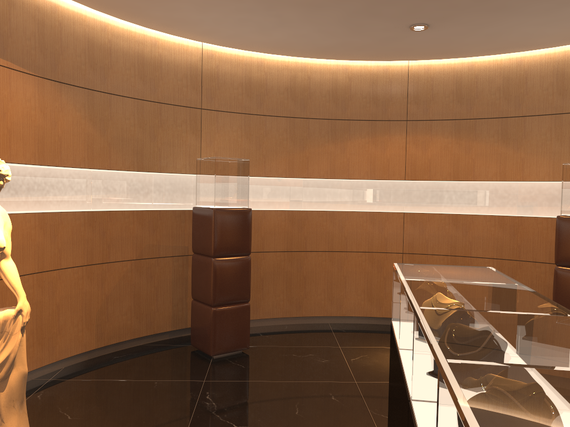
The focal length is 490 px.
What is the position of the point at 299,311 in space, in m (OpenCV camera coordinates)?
(0.18, 1.24, 6.22)

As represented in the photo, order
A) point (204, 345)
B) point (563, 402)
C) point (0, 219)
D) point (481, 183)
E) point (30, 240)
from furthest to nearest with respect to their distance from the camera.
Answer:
point (481, 183)
point (204, 345)
point (30, 240)
point (0, 219)
point (563, 402)

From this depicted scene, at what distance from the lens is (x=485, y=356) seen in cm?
133

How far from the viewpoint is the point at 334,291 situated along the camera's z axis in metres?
6.28

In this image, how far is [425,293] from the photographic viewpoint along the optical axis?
7.15 feet

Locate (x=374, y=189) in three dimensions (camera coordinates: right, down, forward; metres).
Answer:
(1.14, -0.31, 6.24)

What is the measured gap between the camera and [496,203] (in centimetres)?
584

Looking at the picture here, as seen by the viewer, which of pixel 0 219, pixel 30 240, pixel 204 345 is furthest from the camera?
pixel 204 345

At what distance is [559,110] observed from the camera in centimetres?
545

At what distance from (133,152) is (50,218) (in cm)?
112

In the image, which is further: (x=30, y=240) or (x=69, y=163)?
(x=69, y=163)

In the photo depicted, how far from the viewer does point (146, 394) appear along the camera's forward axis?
4007 millimetres

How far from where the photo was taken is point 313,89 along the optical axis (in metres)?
6.14

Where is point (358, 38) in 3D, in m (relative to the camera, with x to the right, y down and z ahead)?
(0.77, -1.85, 5.20)

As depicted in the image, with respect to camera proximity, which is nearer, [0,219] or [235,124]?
[0,219]

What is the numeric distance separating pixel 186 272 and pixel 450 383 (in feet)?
15.4

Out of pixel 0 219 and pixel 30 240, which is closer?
pixel 0 219

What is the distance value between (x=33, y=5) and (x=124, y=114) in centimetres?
123

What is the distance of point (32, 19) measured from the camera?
4078 millimetres

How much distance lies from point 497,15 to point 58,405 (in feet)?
16.2

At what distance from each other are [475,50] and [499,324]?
4.70 metres

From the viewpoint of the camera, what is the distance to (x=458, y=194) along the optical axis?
6020 mm

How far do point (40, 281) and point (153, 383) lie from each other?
4.31 feet
